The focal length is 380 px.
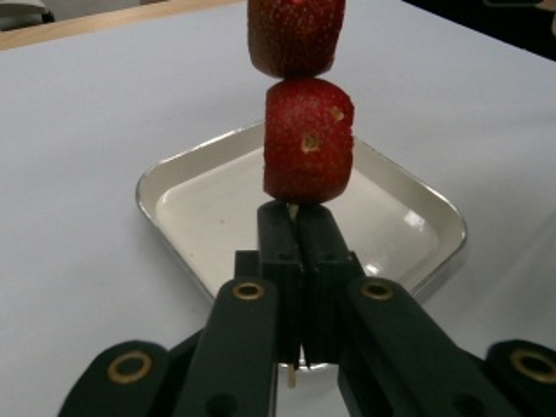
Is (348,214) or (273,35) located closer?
(273,35)

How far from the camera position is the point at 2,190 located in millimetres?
222

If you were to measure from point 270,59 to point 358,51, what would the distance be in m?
0.36

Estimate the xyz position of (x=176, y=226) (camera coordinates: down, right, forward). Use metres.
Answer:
(0.011, -0.059, 0.215)

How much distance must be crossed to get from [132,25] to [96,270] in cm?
31.6

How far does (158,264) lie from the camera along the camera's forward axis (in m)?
0.20

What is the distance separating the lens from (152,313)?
0.591ft

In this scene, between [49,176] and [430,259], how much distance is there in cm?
24.0

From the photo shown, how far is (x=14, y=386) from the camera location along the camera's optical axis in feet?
0.49

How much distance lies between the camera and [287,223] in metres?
0.09

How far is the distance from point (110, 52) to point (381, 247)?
309 mm

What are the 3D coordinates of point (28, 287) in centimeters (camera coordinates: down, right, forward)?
(4.0, -12.6, 18.1)

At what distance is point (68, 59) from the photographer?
335 millimetres

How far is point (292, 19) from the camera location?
0.276 ft

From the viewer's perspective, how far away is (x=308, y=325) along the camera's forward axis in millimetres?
82

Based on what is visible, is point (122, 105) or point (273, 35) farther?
point (122, 105)

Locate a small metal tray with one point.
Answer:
[214, 209]

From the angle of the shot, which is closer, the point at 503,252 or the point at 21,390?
the point at 21,390
